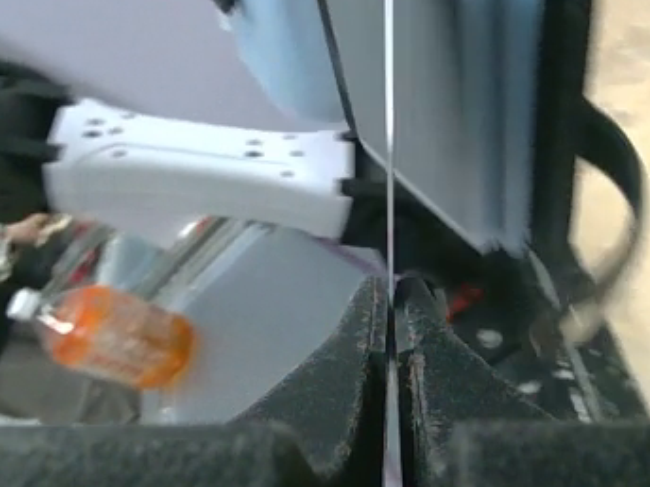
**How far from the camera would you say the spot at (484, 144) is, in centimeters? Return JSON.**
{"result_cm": 17.1}

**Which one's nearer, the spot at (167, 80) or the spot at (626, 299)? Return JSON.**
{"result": "spot at (626, 299)"}

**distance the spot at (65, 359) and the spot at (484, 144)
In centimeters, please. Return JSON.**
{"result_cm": 80.5}

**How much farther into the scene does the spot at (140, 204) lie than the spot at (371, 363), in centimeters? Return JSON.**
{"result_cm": 41.7}

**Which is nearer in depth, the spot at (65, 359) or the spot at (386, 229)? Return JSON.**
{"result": "spot at (386, 229)"}

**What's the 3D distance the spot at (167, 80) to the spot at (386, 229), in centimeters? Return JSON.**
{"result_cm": 37.8}

